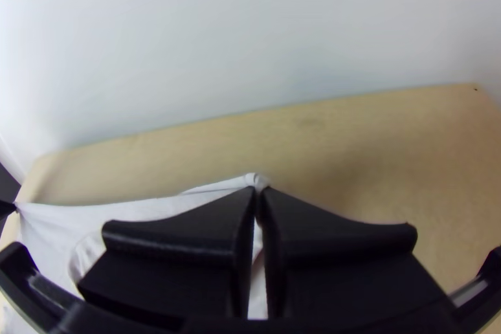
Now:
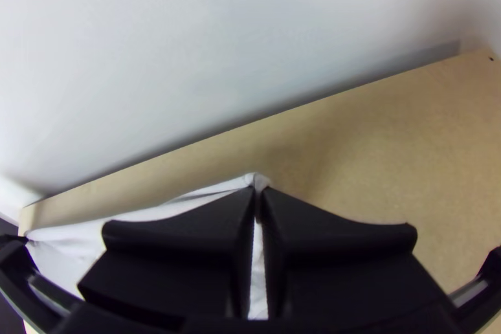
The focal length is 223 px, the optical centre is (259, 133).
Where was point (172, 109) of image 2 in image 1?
[234, 88]
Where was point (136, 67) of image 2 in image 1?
[220, 49]
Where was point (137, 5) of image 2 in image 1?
[237, 8]
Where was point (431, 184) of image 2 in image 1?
[412, 152]
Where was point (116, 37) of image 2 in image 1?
[215, 24]
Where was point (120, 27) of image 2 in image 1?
[221, 19]
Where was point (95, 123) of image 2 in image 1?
[168, 84]
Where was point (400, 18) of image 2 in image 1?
[402, 54]
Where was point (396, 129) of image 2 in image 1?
[389, 120]
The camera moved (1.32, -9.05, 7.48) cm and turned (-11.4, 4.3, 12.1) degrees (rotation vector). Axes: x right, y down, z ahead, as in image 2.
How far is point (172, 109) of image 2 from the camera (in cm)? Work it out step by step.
Match in image 1: (234, 88)
Lens distortion: small
Corrected for the turn = (234, 88) rotated by (11.4, -4.3, -12.1) degrees = (200, 47)
Parallax in y = 47 - 109 = -62 px
Pixels from centre = 47 - 133 = -86 px
Depth = (focal length × move down - pixels from centre × move ahead) / parallax = (223 × (-9.05) - (-86) × 7.48) / (-62) = (-2018.15 - (-643.28)) / (-62) = -1374.87 / (-62) = 22.2 cm
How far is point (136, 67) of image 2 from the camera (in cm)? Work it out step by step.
Match in image 1: (220, 49)
Lens distortion: too large to triangulate
Estimated depth ≈ 17.7 cm
